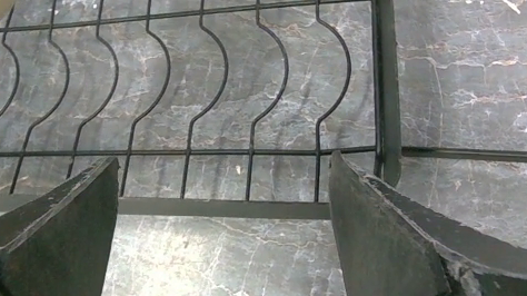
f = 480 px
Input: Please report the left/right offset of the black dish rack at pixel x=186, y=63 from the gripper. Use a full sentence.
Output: The sideways correction needed to align the end effector with the black dish rack at pixel x=186, y=63 is 0.026 metres to the left.
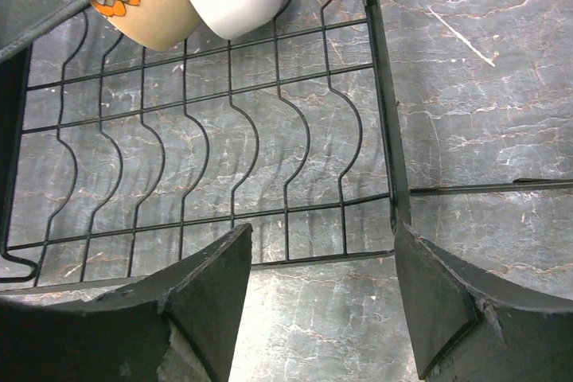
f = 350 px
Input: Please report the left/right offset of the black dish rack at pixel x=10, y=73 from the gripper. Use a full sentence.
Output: The sideways correction needed to align the end effector with the black dish rack at pixel x=10, y=73 is 0.241 metres to the left.
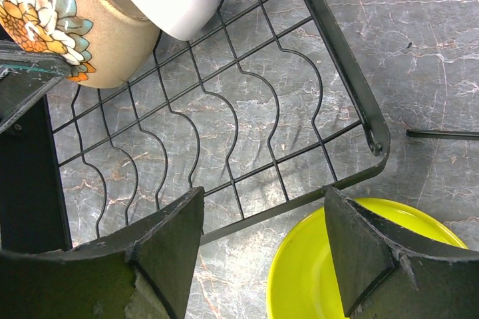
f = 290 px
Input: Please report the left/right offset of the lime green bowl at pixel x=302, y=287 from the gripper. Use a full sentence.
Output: The sideways correction needed to align the end effector with the lime green bowl at pixel x=302, y=287 is 0.025 metres to the right.
